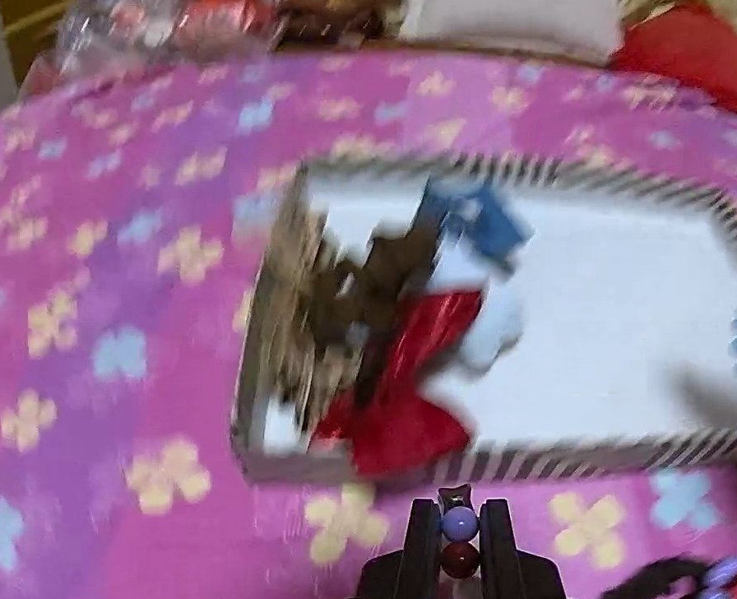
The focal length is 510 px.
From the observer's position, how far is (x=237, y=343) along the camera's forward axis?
0.276 meters

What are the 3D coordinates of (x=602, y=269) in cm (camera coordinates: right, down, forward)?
(15.1, -2.3, 30.6)

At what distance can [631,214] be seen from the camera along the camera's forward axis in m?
0.351

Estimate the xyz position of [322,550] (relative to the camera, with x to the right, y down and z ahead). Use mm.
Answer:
(-22, 102, 191)

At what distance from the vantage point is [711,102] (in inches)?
23.12

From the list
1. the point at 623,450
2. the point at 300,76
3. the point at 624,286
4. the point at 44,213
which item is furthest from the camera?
the point at 300,76

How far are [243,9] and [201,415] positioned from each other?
762 mm

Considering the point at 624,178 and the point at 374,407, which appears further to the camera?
the point at 624,178

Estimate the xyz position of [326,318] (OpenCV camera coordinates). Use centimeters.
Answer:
(-2.0, 0.8, 23.4)

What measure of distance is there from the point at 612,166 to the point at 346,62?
14.63 inches

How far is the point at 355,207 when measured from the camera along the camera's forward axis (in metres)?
0.355

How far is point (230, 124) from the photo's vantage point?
48.9 centimetres

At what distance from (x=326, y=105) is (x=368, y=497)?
0.420 m

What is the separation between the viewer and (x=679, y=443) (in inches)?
6.96

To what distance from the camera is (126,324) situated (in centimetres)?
29.2

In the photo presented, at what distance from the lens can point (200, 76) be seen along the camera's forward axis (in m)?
0.631

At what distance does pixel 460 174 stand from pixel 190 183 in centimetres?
22.4

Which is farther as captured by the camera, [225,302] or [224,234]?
[224,234]

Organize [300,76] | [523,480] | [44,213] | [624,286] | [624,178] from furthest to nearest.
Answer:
[300,76], [44,213], [624,178], [624,286], [523,480]

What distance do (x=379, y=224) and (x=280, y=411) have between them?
0.155 m

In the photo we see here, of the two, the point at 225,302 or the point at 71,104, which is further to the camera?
the point at 71,104

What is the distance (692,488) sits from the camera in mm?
194

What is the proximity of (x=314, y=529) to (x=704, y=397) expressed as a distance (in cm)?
21.7
